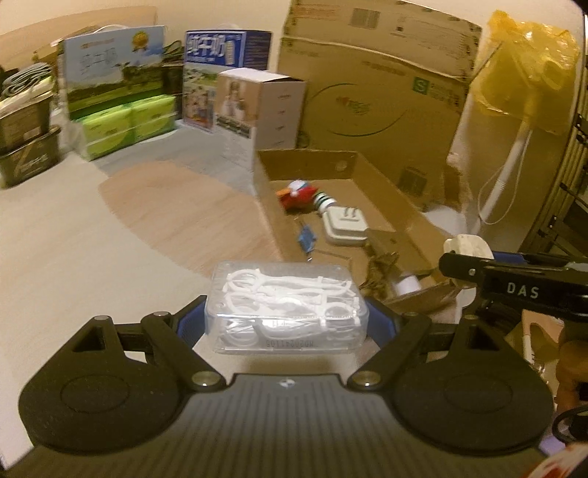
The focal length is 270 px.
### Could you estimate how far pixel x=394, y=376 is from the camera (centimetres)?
About 6.1 cm.

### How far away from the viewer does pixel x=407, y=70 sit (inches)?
About 15.3 in.

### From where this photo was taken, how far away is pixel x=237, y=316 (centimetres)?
About 12.4 cm.

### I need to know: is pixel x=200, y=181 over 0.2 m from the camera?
Yes.

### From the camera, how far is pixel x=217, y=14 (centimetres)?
About 112.4 cm.

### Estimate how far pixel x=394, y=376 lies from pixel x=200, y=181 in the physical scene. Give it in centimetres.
About 47.1 cm.

